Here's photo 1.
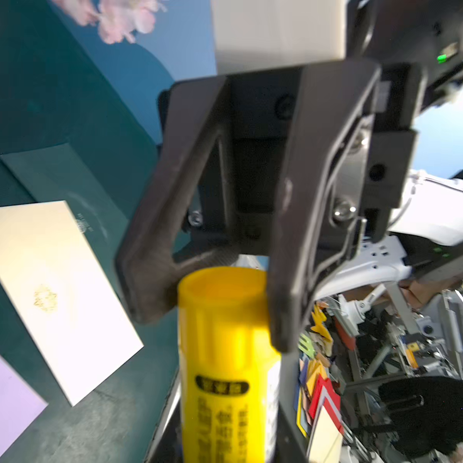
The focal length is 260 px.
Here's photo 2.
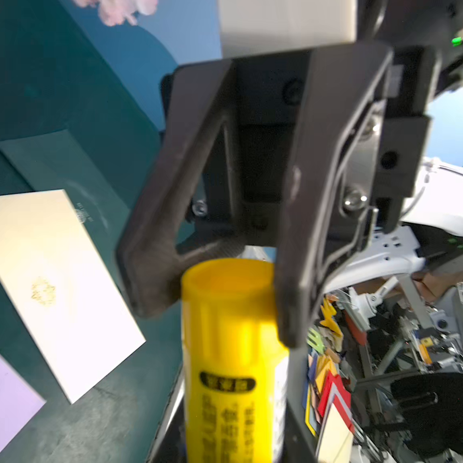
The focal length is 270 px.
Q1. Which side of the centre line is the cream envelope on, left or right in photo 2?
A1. left

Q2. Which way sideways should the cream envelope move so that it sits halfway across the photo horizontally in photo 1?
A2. right

